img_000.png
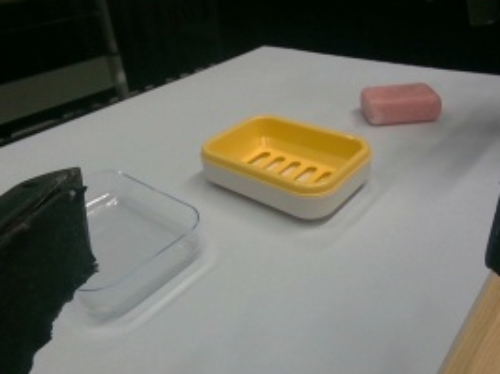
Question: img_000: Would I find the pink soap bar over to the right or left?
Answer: Right.

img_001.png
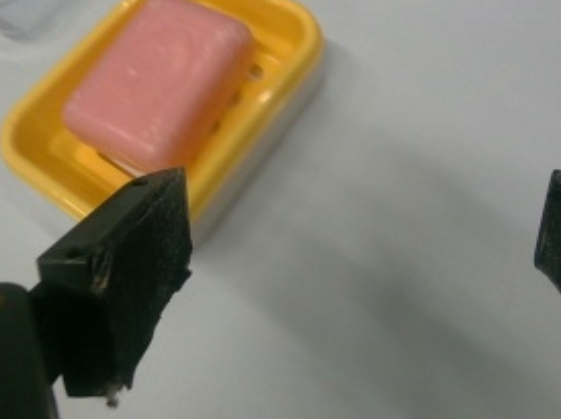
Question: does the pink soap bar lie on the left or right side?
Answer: Left.

